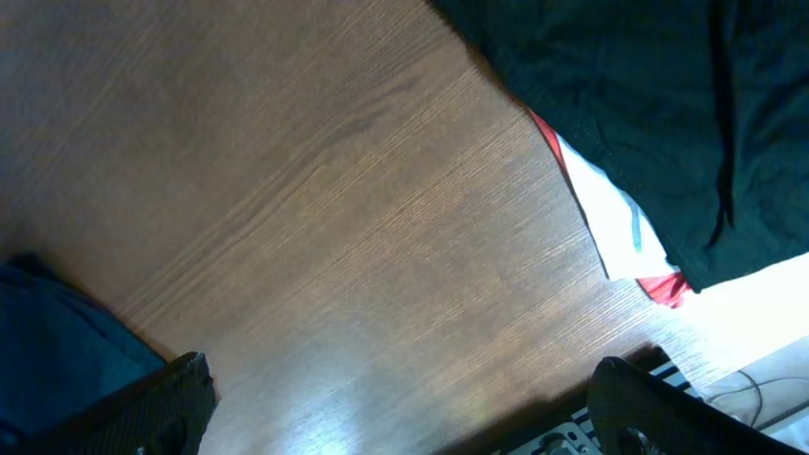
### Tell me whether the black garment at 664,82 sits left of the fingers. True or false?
False

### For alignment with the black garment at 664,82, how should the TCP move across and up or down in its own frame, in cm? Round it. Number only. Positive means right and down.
19, -4

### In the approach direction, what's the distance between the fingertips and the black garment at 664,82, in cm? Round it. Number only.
24

